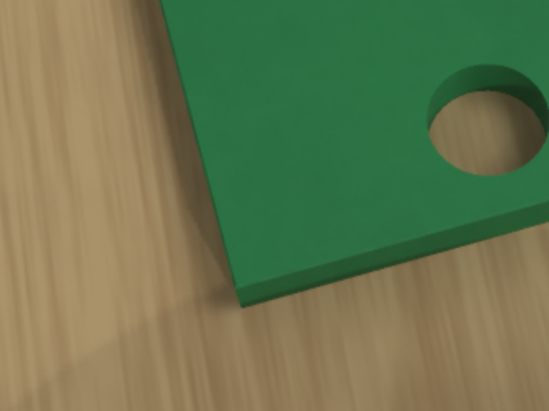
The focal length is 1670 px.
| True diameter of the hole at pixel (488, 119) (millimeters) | 22 |
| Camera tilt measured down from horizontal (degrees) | 68 |
